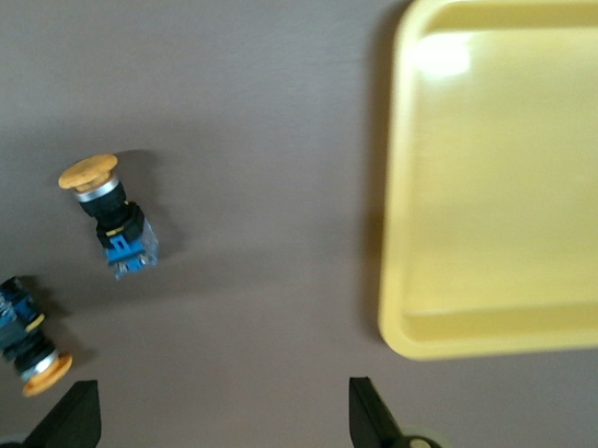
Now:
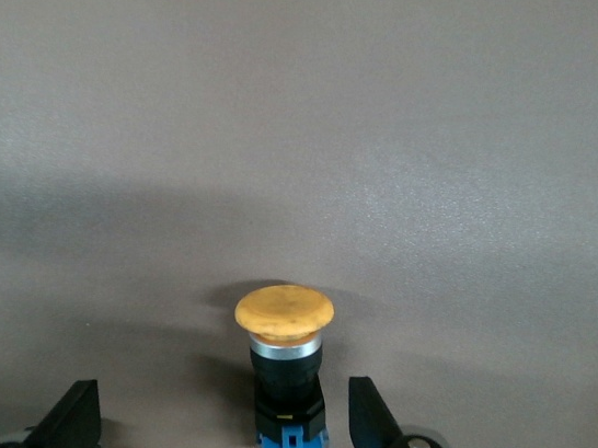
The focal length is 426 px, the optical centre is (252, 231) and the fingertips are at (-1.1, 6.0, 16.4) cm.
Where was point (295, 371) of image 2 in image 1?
[104, 203]
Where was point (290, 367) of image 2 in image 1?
[100, 202]
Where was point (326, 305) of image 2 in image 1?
[109, 159]
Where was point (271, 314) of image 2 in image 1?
[74, 175]
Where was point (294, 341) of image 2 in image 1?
[94, 186]
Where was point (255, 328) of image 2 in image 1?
[67, 185]
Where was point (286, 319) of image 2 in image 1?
[82, 174]
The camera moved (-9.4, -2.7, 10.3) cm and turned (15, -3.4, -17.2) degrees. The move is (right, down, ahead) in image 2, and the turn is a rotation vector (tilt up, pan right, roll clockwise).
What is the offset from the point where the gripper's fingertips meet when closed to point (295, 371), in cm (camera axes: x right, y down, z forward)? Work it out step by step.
In image 1: (104, 203)
Lens distortion: small
Corrected for the turn = (104, 203) rotated by (-15, 3.4, 17.2) degrees = (129, 275)
Parallax in x = 129 - 295 = -166 px
Pixels from centre = 129 - 252 = -123 px
Depth = (focal length * move right - pixels from centre * move ahead) / parallax = (426 * (-9.4) - (-123) * 10.3) / (-166) = (-4004.4 - (-1266.9)) / (-166) = -2737.5 / (-166) = 16.5 cm
Right of the camera = (x - centre x) * depth / focal length = (295 - 252) * 16.5 / 426 = 1.7 cm
Down from the camera = (y - centre y) * depth / focal length = (371 - 231) * 16.5 / 426 = 5.4 cm
Offset = (right, down, depth) - fingertips = (1.7, 5.4, 16.5) - (-1.1, 6.0, 16.4) = (2.8, -0.6, 0.1) cm
Would the fingertips close on that exact spot? maybe
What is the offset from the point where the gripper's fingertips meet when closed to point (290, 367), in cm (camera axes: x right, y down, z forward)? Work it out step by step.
In image 1: (100, 202)
Lens distortion: small
Corrected for the turn = (100, 202) rotated by (-15, 3.4, 17.2) degrees = (126, 273)
Parallax in x = 126 - 290 = -164 px
Pixels from centre = 126 - 252 = -126 px
Depth = (focal length * move right - pixels from centre * move ahead) / parallax = (426 * (-9.4) - (-126) * 10.3) / (-164) = (-4004.4 - (-1297.8)) / (-164) = -2706.6 / (-164) = 16.5 cm
Right of the camera = (x - centre x) * depth / focal length = (290 - 252) * 16.5 / 426 = 1.5 cm
Down from the camera = (y - centre y) * depth / focal length = (367 - 231) * 16.5 / 426 = 5.3 cm
Offset = (right, down, depth) - fingertips = (1.5, 5.3, 16.5) - (-1.1, 6.0, 16.4) = (2.6, -0.7, 0.1) cm
Would the fingertips close on that exact spot? maybe
